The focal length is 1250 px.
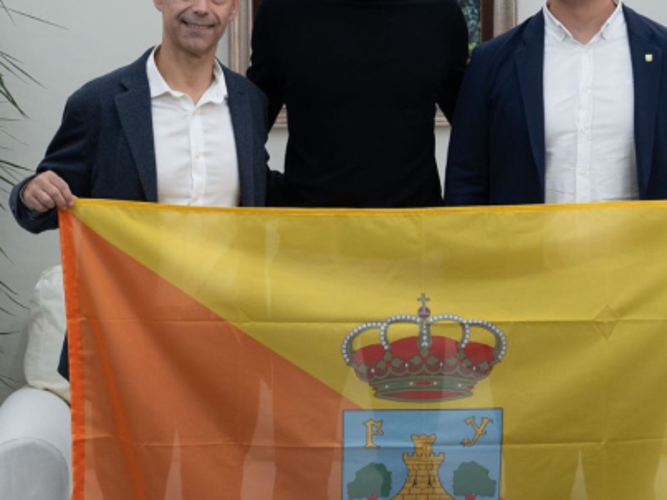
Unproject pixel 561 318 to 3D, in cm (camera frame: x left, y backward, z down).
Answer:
(-42, -230, 13)

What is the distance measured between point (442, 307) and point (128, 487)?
25.9 inches

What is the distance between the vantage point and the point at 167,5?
93.2 inches

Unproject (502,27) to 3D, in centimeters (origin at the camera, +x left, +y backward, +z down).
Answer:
(-51, -378, -67)

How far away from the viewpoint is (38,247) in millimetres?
3782

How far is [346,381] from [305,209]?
32 centimetres

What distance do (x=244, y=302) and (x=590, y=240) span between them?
647 mm

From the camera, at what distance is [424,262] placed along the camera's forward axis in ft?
7.56

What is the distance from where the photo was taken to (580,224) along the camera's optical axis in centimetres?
231

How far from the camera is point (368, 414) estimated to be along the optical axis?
2.29m

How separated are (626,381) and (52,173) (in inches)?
44.0

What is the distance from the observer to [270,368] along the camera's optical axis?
2280 millimetres

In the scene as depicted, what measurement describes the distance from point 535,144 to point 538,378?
0.47m

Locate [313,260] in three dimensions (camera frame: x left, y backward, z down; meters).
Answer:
(0.04, -2.30, 0.02)

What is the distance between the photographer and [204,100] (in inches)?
95.0

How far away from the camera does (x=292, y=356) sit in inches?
89.9

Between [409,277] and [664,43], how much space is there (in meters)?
0.72

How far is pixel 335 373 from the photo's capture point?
7.51 ft
